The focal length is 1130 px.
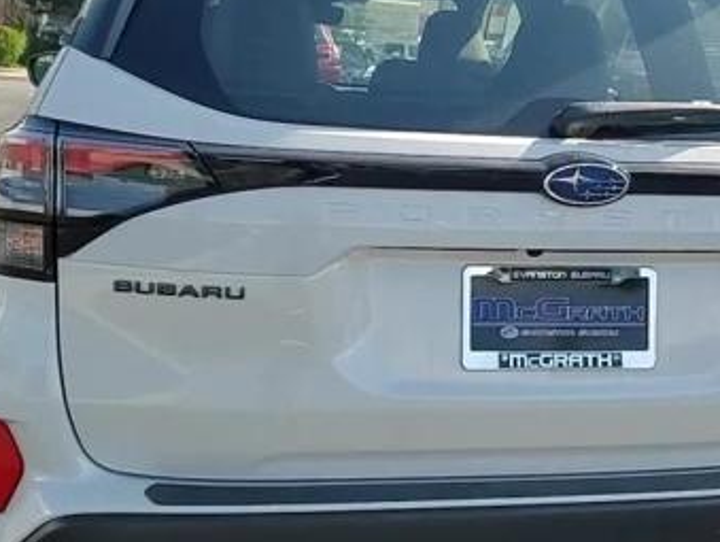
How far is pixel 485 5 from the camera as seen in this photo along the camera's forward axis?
235 cm

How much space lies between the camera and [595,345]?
2.17 meters

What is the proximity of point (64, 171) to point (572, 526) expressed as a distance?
113 centimetres

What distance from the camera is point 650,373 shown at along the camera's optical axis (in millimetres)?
2195

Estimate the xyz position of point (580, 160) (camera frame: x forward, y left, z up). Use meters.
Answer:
(2.09, -0.41, 0.20)

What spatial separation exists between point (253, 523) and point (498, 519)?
45cm

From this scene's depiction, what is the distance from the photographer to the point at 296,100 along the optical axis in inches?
82.4

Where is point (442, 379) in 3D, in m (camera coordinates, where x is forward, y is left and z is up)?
(2.10, -0.15, -0.20)

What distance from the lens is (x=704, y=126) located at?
2.22 metres

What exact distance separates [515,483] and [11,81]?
2800 cm

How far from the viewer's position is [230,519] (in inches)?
78.5

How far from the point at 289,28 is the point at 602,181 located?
2.18 ft

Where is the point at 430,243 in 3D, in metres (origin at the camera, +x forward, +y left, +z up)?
(2.04, -0.13, 0.05)

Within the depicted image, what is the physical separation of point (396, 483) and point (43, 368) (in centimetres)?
67

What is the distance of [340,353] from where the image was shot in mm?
2050

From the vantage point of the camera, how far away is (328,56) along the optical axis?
2.19 meters

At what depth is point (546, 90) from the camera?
2216 millimetres

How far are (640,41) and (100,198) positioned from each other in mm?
1154
